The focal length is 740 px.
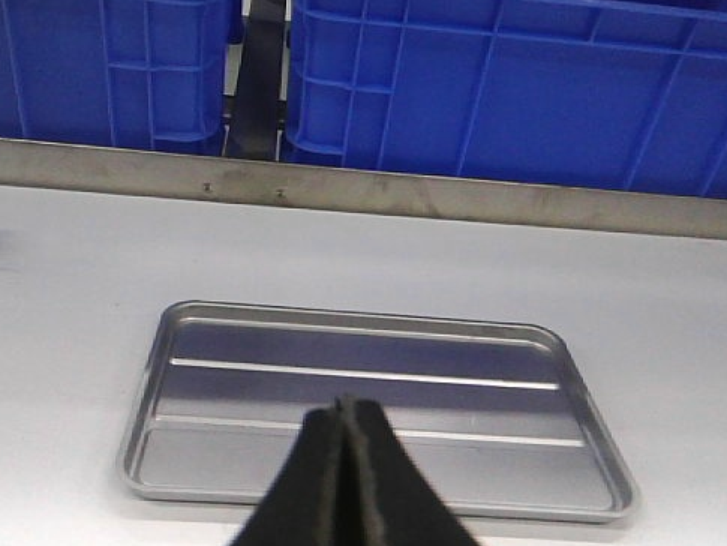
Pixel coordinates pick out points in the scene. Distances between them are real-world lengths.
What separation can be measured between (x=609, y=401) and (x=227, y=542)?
230 mm

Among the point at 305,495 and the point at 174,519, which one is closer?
the point at 305,495

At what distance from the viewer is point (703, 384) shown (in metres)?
0.450

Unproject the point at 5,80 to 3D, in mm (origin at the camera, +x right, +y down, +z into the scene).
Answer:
(-258, -139, 522)

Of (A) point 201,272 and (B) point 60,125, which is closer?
(A) point 201,272

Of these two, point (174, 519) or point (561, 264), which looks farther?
point (561, 264)

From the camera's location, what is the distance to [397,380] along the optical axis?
410mm

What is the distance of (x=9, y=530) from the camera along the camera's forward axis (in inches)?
11.72

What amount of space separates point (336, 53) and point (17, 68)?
0.227 m

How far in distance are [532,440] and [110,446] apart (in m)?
0.208

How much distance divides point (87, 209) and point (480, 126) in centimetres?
30.1

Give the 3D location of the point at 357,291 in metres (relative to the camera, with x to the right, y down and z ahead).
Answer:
(-0.004, 0.012, 0.489)

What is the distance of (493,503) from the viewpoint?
13.49 inches

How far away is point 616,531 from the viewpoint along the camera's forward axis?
1.122 ft

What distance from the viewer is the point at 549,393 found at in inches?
16.38

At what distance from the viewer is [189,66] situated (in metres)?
0.524

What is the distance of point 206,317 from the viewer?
43.5 centimetres

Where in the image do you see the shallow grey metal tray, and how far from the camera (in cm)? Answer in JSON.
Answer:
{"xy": [486, 470], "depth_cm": 36.0}
